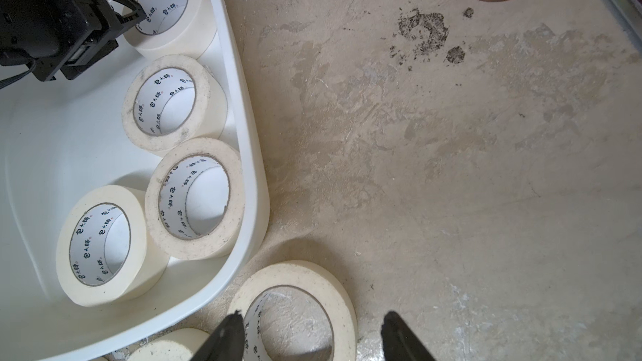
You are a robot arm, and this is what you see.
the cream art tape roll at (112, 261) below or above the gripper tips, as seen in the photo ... Above
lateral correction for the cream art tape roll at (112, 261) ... Left
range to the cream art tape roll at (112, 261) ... 291 mm
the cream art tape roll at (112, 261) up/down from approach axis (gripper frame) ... Down by 115 mm
